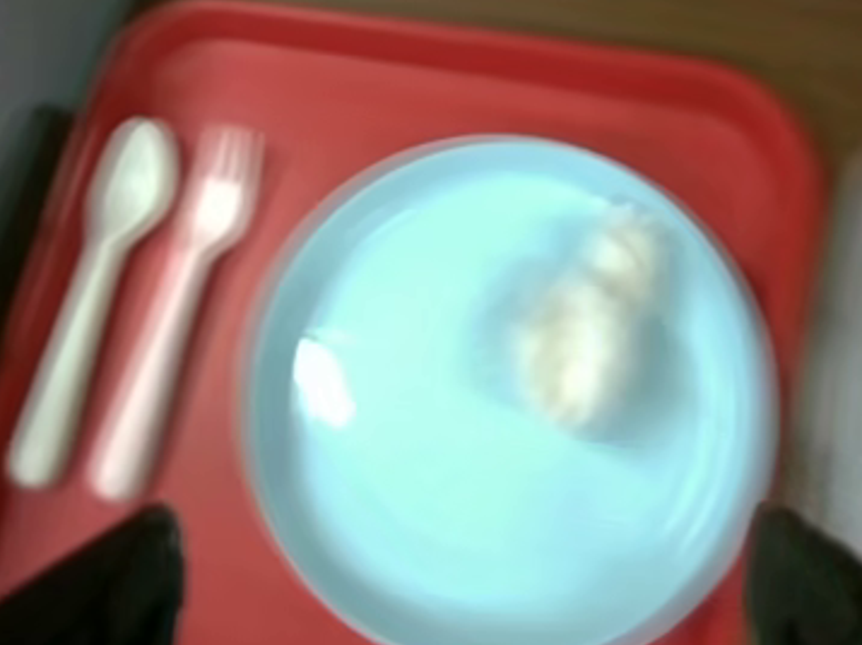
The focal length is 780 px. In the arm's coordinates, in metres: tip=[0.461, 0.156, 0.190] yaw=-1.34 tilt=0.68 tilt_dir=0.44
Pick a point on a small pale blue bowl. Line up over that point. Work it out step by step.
Small pale blue bowl: at (506, 542)
Going straight down, the gripper lands at: (558, 477)
Error right in the image ≈ -0.019 m
Error up in the image ≈ -0.022 m
Image right, in the arm's axes = (cos(yaw), sin(yaw)) = (cos(-1.34), sin(-1.34)) = (0.229, -0.973)
Image up, in the arm's axes = (-sin(yaw), cos(yaw)) = (0.973, 0.229)
Move = error right × image right + error up × image up = -0.019 × (0.229, -0.973) + (-0.022) × (0.973, 0.229) = (-0.026, 0.013) m
Target = tip + move = (0.461, 0.156) + (-0.026, 0.013) = (0.435, 0.169) m
Distance to move = √((-0.026)² + 0.013²) = 0.029 m
Lined up before moving (within 0.02 m)? 0.029 ≥ 0.02, so no
